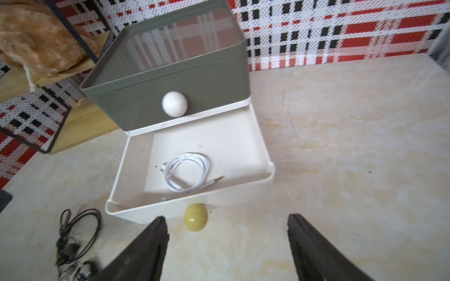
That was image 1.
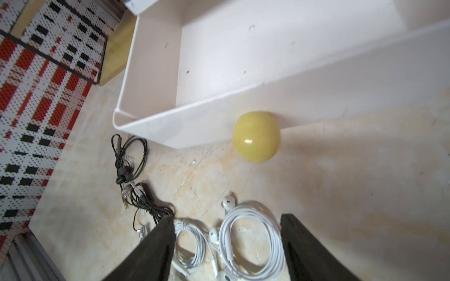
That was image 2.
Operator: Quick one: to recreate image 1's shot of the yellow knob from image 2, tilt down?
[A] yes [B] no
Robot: [B]
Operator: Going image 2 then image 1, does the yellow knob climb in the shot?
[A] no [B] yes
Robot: [A]
